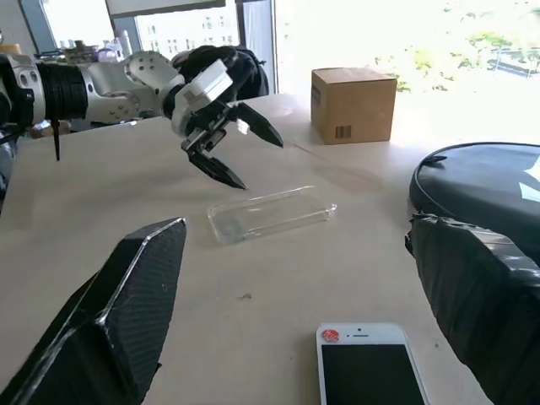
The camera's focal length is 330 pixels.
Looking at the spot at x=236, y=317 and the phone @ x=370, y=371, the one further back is the spot at x=236, y=317.
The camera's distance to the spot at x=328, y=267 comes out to 28 centimetres.
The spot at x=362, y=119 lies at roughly 49 centimetres from the camera.
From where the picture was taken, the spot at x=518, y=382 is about 6 centimetres away.
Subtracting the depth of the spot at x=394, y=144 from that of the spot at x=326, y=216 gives -15 centimetres.
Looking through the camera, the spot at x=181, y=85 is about 38 centimetres away.
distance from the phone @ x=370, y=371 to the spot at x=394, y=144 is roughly 38 centimetres
